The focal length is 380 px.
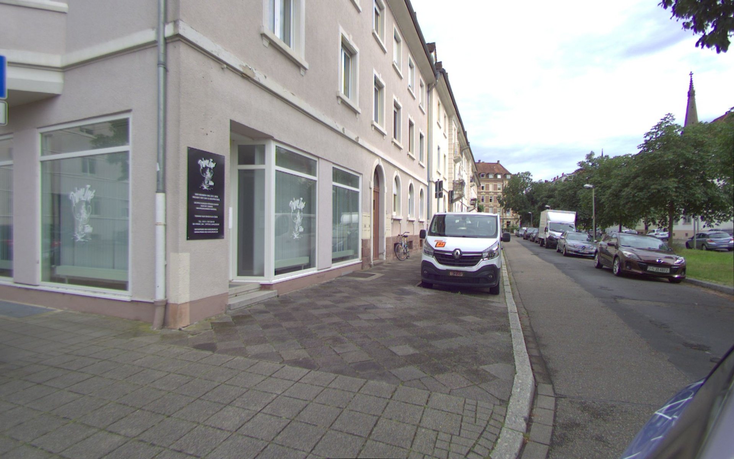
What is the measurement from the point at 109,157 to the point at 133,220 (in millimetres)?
1527

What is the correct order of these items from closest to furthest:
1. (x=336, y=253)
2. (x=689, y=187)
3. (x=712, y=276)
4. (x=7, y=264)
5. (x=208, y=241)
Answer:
(x=208, y=241) → (x=7, y=264) → (x=336, y=253) → (x=712, y=276) → (x=689, y=187)

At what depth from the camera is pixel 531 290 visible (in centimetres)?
950

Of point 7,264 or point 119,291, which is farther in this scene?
point 7,264

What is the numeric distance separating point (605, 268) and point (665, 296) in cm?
645

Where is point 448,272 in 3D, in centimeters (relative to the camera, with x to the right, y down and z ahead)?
(195, 103, 854)

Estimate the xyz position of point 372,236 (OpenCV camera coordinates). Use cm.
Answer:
(35, 37, 1277)

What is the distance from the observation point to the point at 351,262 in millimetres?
11084

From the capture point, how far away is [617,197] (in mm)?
24122

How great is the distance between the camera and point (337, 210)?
36.5 feet

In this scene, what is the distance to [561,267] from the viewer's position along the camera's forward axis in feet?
47.7

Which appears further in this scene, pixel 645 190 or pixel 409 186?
pixel 645 190

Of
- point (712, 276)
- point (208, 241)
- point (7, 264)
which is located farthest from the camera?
point (712, 276)

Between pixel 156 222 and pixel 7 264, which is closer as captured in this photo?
pixel 156 222

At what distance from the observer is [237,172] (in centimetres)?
804

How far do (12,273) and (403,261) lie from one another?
1117 centimetres

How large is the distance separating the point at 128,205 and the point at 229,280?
180 centimetres

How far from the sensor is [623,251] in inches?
492

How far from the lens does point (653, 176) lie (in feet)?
71.2

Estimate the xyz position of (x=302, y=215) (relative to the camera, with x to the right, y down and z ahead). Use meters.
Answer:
(-1.45, -0.21, 9.18)

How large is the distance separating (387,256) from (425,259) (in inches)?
231

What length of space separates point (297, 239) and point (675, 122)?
24345mm

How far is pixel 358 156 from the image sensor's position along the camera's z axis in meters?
11.5
